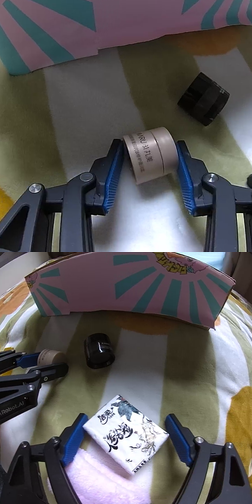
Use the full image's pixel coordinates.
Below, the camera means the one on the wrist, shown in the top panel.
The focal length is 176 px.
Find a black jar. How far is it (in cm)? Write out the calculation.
Position in the image: (203, 98)
Edge pixels: (191, 116), (216, 83)
Size in the image = √((216 - 191)² + (116 - 83)²) = 41 px
Physical size ≈ 3.3 cm
Depth = focal length · physical size / size in the image = 176 · 3.3 / 41 = 14.2 cm
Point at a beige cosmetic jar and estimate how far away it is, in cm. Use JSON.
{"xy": [150, 154], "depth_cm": 10.2}
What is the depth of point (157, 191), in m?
0.109
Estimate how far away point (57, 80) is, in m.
0.126
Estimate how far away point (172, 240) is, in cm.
8.8
